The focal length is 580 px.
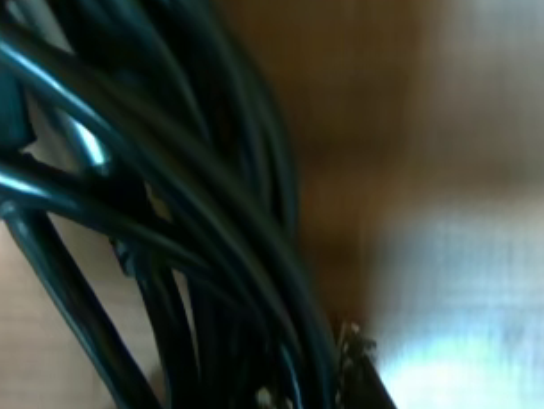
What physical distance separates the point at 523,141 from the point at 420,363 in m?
0.04

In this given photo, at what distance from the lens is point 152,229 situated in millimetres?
82

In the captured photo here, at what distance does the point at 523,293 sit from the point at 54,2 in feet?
0.26

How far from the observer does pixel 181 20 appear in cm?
7.4

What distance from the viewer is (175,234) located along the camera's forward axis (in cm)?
8.2

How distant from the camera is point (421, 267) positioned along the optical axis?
0.09 meters

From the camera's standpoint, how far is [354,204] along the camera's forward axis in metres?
0.09

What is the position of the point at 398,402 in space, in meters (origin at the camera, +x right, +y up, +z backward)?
(0.022, -0.034, -0.100)

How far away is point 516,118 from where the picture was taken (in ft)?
0.26

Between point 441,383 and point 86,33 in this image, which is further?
point 441,383

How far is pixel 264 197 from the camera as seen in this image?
0.270 ft

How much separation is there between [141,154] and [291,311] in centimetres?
3.1

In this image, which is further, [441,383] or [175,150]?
[441,383]

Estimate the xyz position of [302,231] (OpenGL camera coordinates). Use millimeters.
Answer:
(5, -4, -89)

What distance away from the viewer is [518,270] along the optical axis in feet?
0.28

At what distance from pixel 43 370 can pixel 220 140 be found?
5.7cm

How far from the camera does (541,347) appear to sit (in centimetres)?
9.2

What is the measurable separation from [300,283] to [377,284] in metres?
0.01

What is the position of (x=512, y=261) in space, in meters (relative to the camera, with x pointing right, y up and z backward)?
(0.037, -0.009, -0.086)
